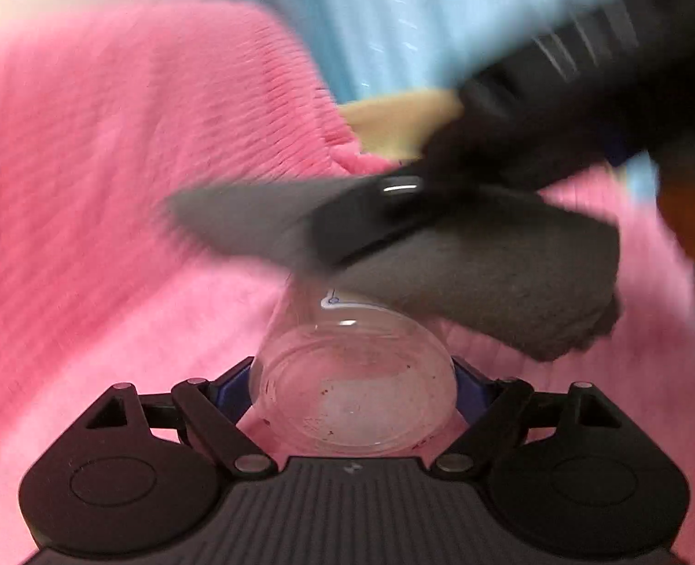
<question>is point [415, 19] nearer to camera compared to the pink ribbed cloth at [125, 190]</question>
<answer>nope</answer>
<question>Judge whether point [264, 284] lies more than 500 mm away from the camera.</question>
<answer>nope</answer>
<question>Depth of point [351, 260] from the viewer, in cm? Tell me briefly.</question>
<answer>Point [351, 260] sits 12.0 cm from the camera.</answer>
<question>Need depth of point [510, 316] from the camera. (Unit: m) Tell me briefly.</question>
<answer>From the lens, point [510, 316] is about 0.100 m away.</answer>
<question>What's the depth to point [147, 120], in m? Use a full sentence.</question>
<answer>Relative to the camera, point [147, 120] sits at a depth of 0.328 m.</answer>
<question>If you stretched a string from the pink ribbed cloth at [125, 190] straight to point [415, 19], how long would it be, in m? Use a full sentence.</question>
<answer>In the real scene, the pink ribbed cloth at [125, 190] and point [415, 19] are separated by 0.638 m, point to point.</answer>
